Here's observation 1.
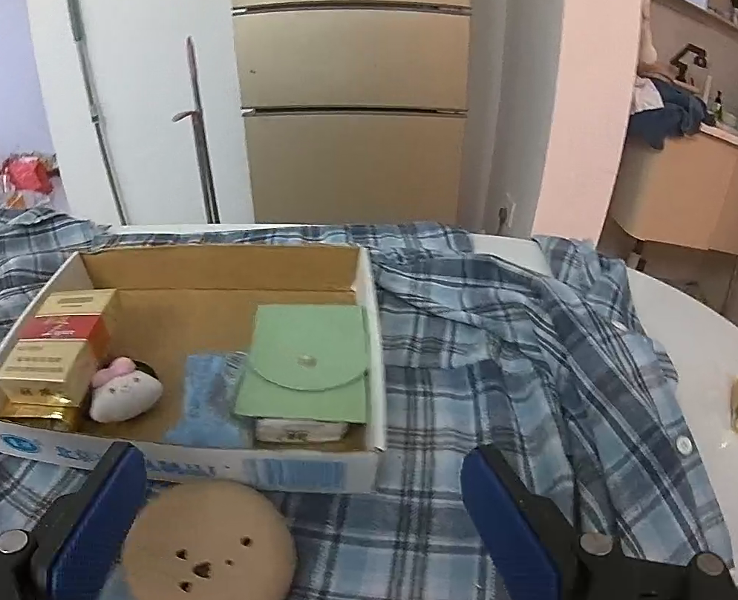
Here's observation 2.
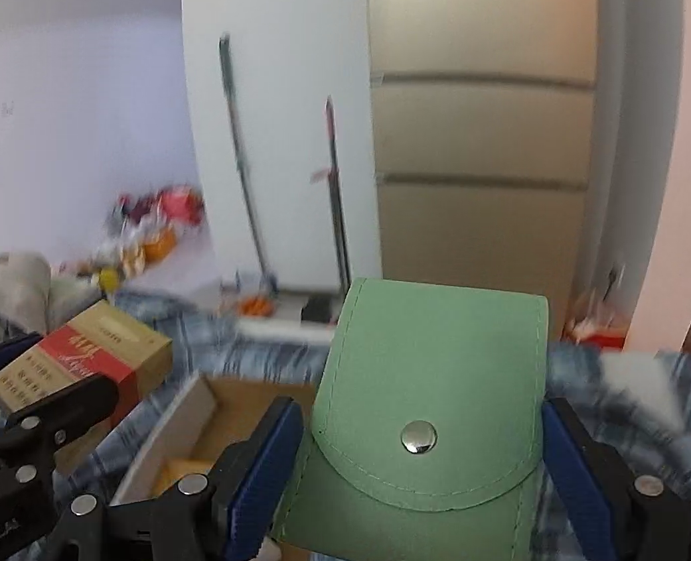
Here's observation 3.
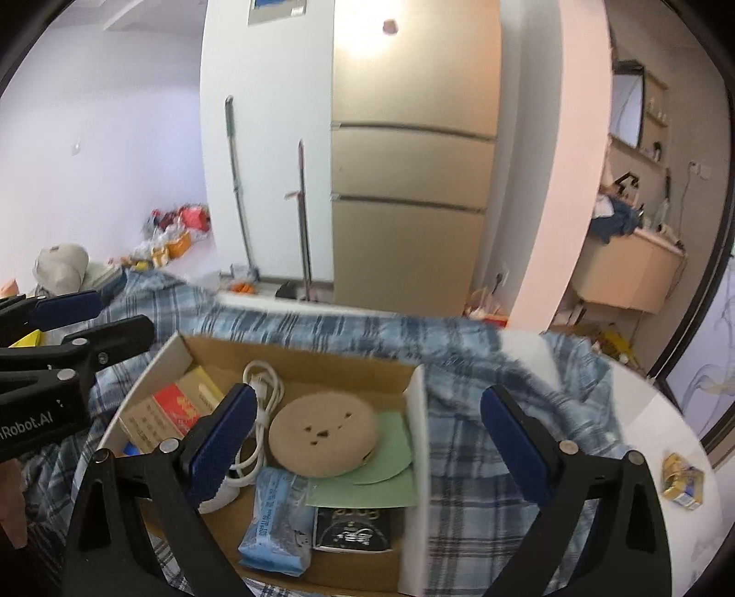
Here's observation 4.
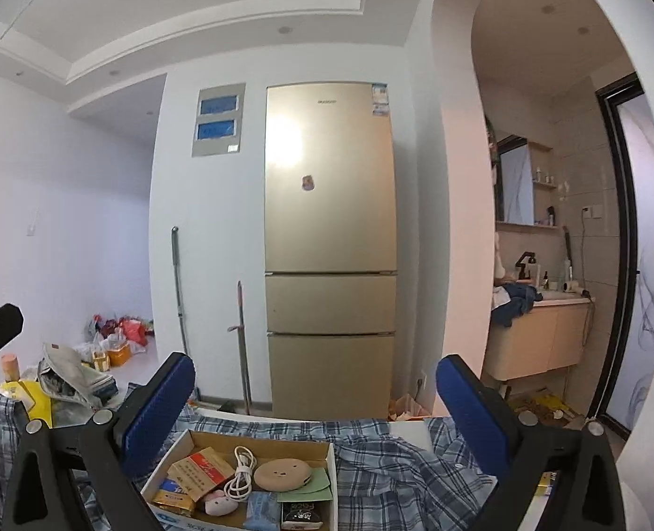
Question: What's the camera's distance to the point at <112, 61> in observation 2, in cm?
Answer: Approx. 231.7 cm.

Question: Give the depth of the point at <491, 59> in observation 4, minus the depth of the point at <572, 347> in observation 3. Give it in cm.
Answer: 101.3 cm.

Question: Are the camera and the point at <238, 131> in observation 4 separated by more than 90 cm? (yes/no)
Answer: Yes.

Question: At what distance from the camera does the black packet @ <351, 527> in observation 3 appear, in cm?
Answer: Approx. 13.5 cm.

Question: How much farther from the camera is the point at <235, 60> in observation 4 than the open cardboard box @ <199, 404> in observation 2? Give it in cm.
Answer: 124.2 cm.

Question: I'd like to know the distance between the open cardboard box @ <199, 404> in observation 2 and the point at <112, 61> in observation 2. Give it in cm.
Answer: Approx. 309.6 cm.

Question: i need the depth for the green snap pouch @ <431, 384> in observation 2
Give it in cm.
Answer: Approx. 11.5 cm.

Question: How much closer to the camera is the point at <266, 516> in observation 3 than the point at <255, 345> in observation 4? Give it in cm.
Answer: 154.2 cm.

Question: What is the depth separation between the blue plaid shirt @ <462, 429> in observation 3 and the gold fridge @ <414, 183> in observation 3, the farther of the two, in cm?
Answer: Approx. 60.4 cm.

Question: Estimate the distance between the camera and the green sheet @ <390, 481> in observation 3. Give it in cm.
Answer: Approx. 15.9 cm.

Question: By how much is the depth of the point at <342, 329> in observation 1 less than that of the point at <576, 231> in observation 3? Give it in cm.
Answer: 58.4 cm.

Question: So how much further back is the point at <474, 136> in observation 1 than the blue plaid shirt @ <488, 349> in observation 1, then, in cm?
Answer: Approx. 122.7 cm.

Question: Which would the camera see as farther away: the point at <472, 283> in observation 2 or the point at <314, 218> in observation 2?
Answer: The point at <314, 218> in observation 2.

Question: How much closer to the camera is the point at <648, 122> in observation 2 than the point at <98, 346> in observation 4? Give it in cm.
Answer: 115.1 cm.

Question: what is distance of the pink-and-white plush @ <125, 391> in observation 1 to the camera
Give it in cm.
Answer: Approx. 23.0 cm.

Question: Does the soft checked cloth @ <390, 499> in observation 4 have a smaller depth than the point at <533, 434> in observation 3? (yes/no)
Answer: No.

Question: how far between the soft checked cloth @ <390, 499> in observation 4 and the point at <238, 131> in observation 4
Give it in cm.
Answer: Approx. 184.2 cm.

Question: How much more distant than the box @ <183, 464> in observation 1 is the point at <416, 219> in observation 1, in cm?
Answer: Approx. 94.2 cm.

